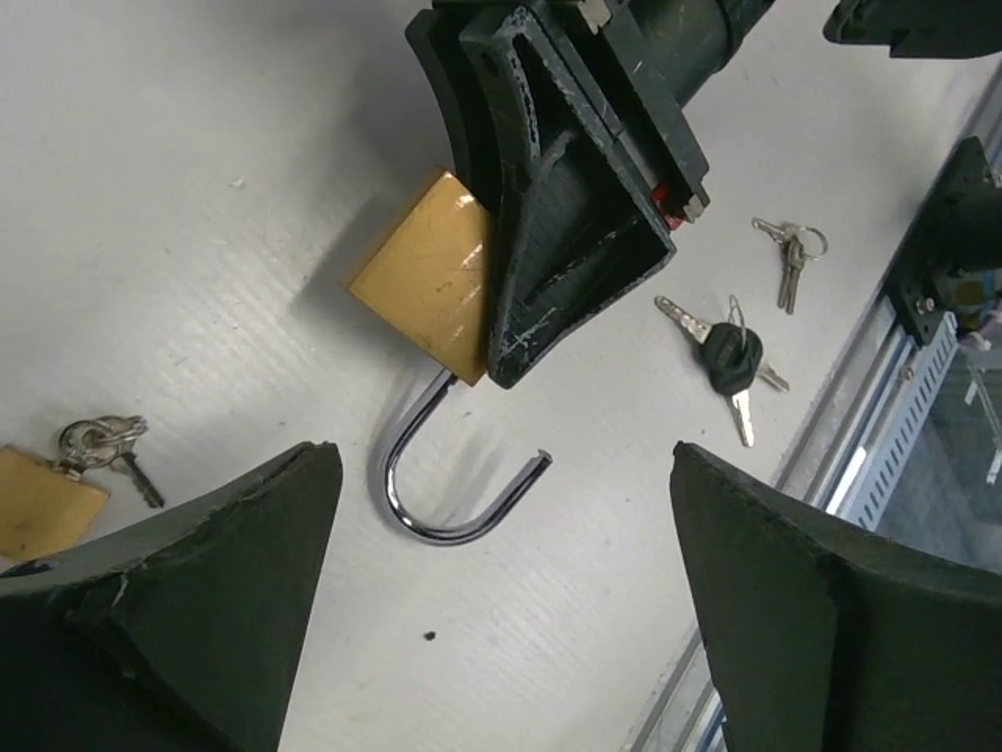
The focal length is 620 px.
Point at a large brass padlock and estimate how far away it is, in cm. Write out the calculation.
Pixel: (426, 276)
Opposite edges: (408, 338), (489, 242)
Span in pixels = √((489 − 408)² + (338 − 242)²) = 126 px
Real span ≈ 4.2 cm
Depth = focal length × real span ÷ span in pixels = 620 × 4.2 ÷ 126 = 20.7 cm
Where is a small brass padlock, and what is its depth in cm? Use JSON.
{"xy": [38, 498], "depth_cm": 16.8}
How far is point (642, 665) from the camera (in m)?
0.315
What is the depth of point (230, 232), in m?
0.208
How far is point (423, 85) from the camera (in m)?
0.245
